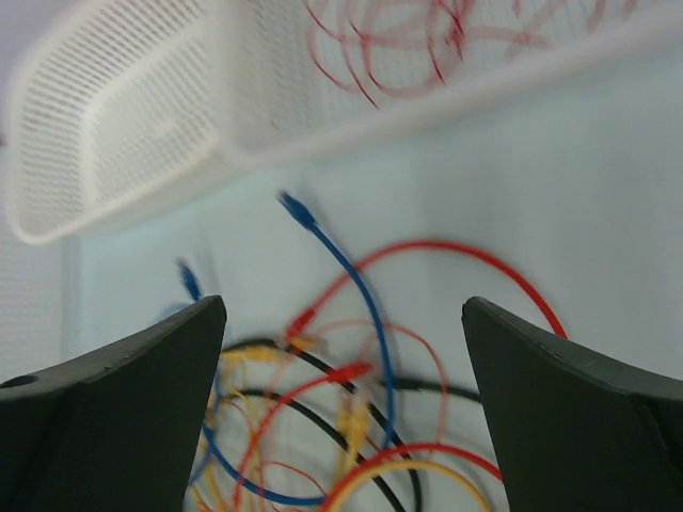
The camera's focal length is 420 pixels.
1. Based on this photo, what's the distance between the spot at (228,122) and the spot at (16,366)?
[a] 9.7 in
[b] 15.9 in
[b] 15.9 in
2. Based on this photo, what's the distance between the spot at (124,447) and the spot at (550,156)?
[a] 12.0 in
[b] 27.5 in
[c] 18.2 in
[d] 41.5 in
[a] 12.0 in
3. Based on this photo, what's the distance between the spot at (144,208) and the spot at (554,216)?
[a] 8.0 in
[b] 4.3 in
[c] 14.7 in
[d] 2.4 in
[c] 14.7 in
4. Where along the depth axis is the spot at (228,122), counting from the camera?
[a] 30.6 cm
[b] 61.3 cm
[a] 30.6 cm
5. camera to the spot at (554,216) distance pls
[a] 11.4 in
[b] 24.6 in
[a] 11.4 in
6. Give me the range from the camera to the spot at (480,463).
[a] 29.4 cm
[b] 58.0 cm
[a] 29.4 cm
